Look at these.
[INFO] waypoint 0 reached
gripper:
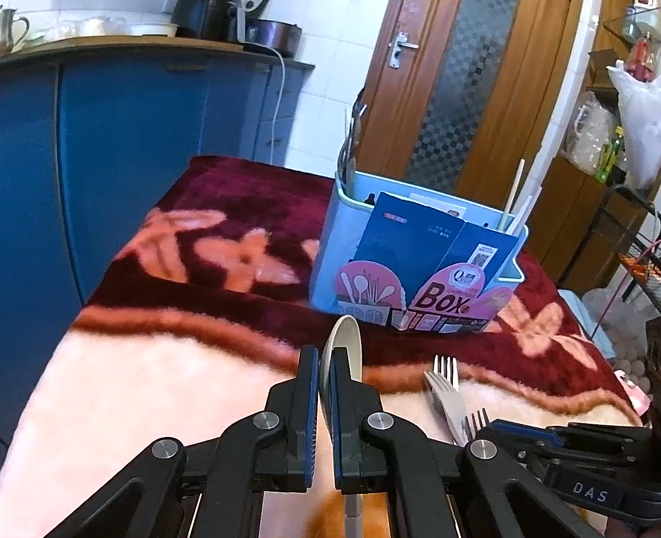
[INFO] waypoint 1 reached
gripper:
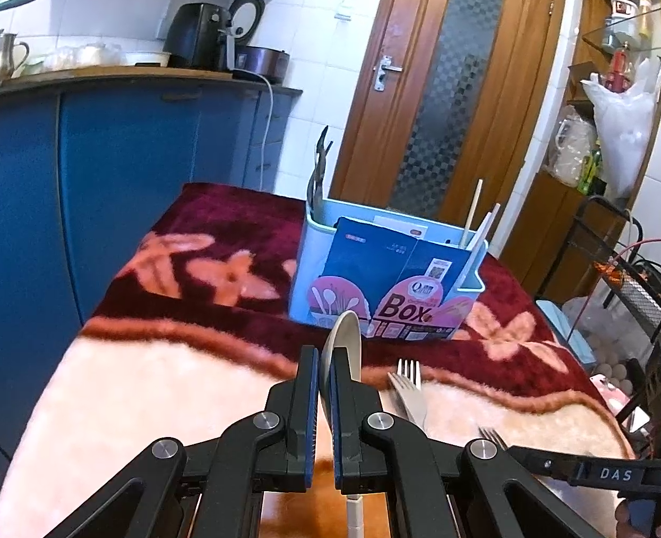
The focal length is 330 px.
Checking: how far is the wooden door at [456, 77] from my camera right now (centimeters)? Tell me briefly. Maybe 122.8 cm.
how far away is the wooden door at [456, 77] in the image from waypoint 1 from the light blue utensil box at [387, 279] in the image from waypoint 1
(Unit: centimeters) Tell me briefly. It's about 140.3 cm.
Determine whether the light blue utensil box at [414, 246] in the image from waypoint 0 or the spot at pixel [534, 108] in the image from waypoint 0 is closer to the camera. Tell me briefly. The light blue utensil box at [414, 246] in the image from waypoint 0, I think.
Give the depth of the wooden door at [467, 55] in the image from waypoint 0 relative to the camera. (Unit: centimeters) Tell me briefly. About 112.5 cm from the camera.
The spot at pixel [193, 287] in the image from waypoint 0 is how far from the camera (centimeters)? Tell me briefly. The spot at pixel [193, 287] in the image from waypoint 0 sits about 25.2 cm away.
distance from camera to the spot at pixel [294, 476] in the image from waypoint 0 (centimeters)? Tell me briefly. Looks like 6.4 cm.
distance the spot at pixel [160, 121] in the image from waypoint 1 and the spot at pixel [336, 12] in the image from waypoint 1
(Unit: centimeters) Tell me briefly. Approximately 110.3 cm.
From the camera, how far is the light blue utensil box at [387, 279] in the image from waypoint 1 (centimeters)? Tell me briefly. It's 27.1 cm away.
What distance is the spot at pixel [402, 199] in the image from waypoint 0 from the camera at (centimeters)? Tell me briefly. Roughly 20.6 cm from the viewpoint.
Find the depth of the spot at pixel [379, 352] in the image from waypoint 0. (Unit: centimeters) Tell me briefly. Depth: 24.2 cm.
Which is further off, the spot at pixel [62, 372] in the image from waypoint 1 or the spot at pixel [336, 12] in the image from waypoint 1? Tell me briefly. The spot at pixel [336, 12] in the image from waypoint 1 sits farther back.
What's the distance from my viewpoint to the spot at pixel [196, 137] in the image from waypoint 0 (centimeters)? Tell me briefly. Estimated at 80.5 cm.
